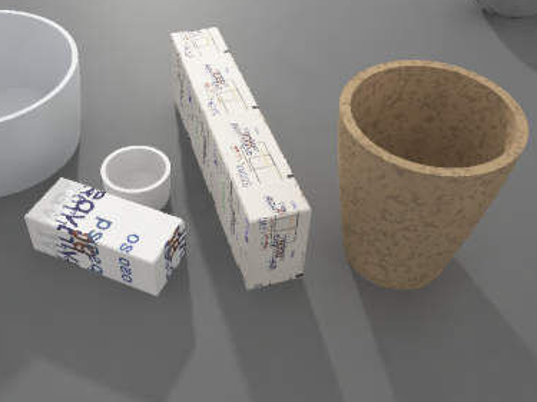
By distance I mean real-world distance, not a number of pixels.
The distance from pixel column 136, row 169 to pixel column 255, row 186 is 92 millimeters.
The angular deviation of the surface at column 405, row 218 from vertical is 8°.
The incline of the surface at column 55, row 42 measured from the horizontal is 86°.
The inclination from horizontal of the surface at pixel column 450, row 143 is 82°.
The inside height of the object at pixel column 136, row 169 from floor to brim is 16 millimeters.
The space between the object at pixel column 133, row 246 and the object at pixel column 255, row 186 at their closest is 21 millimeters.
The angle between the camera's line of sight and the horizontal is 46°.
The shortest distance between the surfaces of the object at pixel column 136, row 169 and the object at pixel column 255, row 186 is 19 millimeters.
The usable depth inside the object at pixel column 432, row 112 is 82 millimeters.
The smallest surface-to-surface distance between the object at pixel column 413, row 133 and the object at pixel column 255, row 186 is 17 millimeters.
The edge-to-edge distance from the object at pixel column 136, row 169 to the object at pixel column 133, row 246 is 7 millimeters.
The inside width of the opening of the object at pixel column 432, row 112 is 66 millimeters.
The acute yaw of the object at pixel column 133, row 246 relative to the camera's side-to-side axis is 22°.
